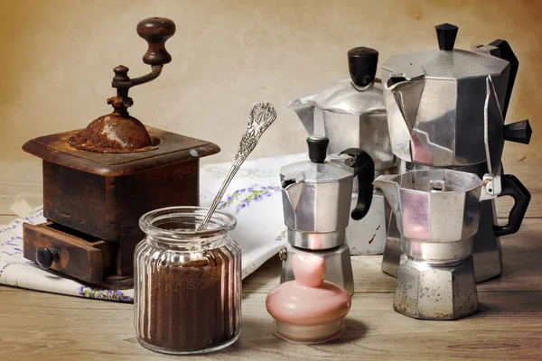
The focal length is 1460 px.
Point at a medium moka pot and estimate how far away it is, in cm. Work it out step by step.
Pixel: (453, 124)
Edge pixels: (447, 23), (478, 280)
Size in pixels = sqrt((478 - 447)^2 + (280 - 23)^2) = 259 px
Actual size ≈ 22.3 cm
Depth = focal length * actual size / size in pixels = 1460 * 22.3 / 259 = 125.7 cm
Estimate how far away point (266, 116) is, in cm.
121.8
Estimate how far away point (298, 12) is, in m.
1.819
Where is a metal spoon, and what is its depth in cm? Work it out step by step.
Pixel: (244, 149)
Edge pixels: (200, 230), (269, 103)
Size in pixels = sqrt((269 - 200)^2 + (230 - 103)^2) = 145 px
Actual size ≈ 12.1 cm
Depth = focal length * actual size / size in pixels = 1460 * 12.1 / 145 = 121.8 cm
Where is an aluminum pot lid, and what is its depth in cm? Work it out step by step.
Pixel: (444, 60)
Edge pixels: (382, 64), (506, 60)
Size in pixels = sqrt((506 - 382)^2 + (64 - 60)^2) = 124 px
Actual size ≈ 10.7 cm
Depth = focal length * actual size / size in pixels = 1460 * 10.7 / 124 = 126.0 cm
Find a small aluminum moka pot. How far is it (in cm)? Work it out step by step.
Pixel: (356, 130)
Edge pixels: (349, 50), (374, 253)
Size in pixels = sqrt((374 - 349)^2 + (253 - 50)^2) = 205 px
Actual size ≈ 19.1 cm
Depth = focal length * actual size / size in pixels = 1460 * 19.1 / 205 = 136.0 cm
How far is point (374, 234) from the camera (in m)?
1.382
